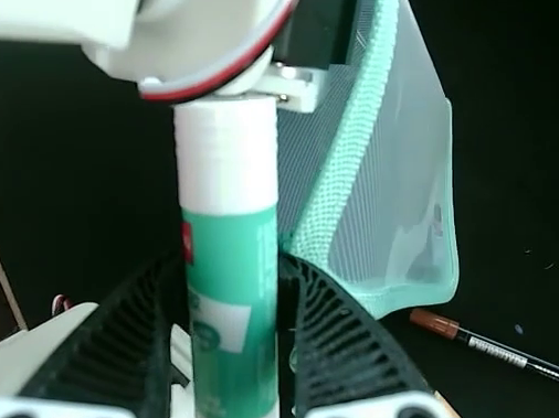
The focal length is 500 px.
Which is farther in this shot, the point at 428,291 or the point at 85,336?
the point at 428,291

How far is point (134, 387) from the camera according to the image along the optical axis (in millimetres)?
86

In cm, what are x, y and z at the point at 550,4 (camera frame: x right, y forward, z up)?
(18.7, 35.2, 14.1)

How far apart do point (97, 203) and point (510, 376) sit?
0.29m

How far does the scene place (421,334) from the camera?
0.976 feet

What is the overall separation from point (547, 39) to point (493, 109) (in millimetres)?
65

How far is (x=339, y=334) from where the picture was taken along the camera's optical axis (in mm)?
99

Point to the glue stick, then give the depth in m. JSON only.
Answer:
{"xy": [225, 177], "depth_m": 0.102}

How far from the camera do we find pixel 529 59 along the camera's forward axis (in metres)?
0.34

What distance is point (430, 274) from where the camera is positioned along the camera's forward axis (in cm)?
30.3

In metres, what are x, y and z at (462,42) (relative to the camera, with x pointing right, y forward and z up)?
(0.127, 0.355, 0.117)

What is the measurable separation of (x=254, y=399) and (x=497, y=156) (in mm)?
260

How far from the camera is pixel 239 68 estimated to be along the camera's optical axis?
93 millimetres

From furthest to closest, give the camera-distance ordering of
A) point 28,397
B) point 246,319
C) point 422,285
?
1. point 422,285
2. point 246,319
3. point 28,397

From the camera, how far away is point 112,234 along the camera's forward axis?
358 mm

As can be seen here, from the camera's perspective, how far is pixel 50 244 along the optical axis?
364 mm

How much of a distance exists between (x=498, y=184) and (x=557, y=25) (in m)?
0.12

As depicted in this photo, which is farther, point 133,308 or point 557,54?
point 557,54
